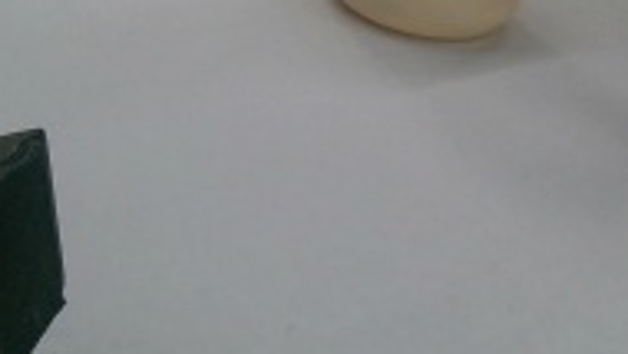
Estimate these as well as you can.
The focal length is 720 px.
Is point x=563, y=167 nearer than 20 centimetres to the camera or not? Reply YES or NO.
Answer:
NO
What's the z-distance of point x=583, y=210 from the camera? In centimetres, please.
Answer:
Around 26.0 centimetres.
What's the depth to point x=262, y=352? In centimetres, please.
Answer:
Point x=262, y=352 sits about 19.0 centimetres away.
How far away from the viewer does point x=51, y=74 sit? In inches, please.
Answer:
Looks like 10.8 inches.
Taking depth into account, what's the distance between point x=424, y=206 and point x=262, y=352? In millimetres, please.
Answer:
85 millimetres
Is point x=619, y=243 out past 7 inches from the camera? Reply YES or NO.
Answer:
YES
